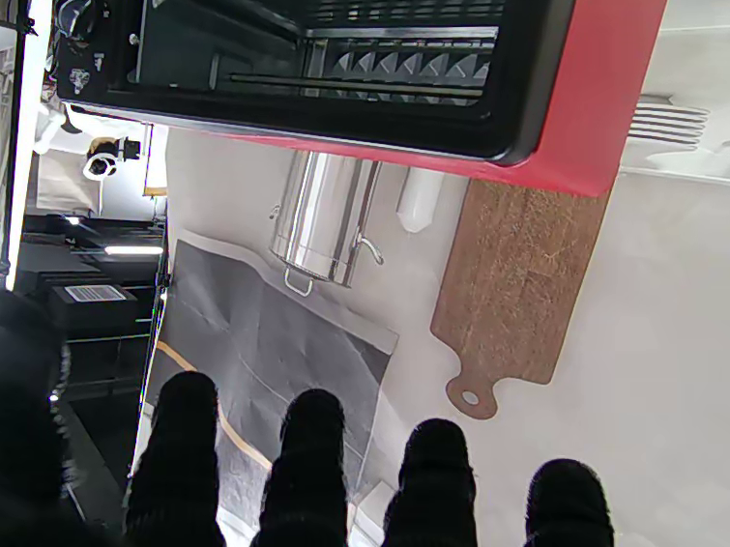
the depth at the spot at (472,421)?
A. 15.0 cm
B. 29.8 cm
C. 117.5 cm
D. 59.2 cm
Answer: D. 59.2 cm
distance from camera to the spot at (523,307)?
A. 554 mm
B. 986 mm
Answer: A. 554 mm
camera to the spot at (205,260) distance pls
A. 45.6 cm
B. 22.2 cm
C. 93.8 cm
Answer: C. 93.8 cm
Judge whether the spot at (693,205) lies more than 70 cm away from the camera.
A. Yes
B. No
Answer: B. No
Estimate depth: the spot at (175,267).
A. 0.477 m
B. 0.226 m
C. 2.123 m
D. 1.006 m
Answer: D. 1.006 m
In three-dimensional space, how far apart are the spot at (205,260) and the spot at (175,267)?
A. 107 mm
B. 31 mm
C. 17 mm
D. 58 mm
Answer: A. 107 mm
